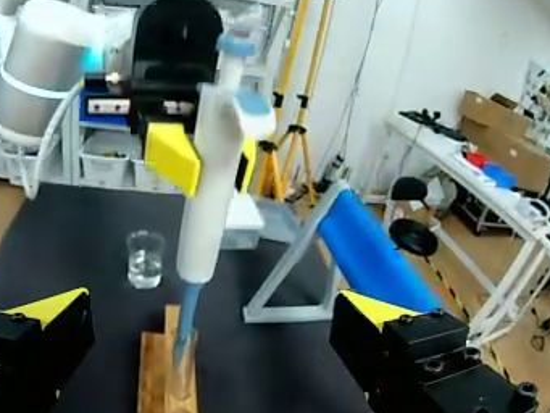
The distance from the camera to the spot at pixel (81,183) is 185.6 centimetres.
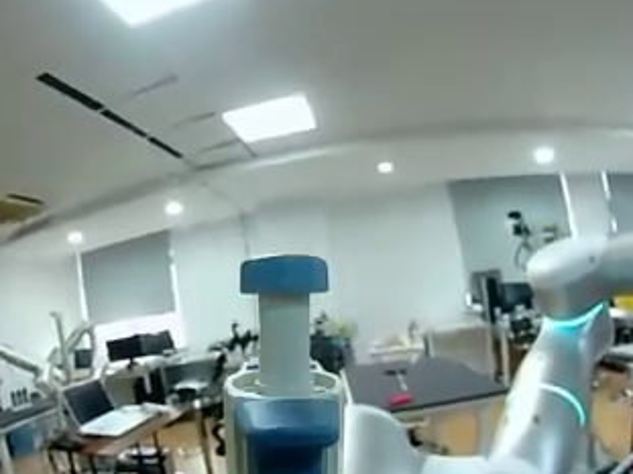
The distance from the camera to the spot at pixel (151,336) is 534.3 centimetres.
